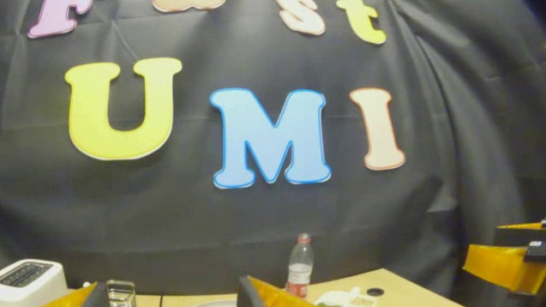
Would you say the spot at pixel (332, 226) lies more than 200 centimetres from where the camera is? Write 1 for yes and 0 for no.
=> 0
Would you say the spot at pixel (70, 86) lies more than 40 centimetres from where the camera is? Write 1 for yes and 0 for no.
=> 1
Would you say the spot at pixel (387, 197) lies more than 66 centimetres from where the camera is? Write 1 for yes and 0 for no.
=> 1
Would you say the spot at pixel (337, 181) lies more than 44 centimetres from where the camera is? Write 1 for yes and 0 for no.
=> 1
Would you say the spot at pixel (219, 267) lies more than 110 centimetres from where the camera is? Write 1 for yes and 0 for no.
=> 0
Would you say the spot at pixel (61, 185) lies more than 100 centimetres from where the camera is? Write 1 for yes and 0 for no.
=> 0
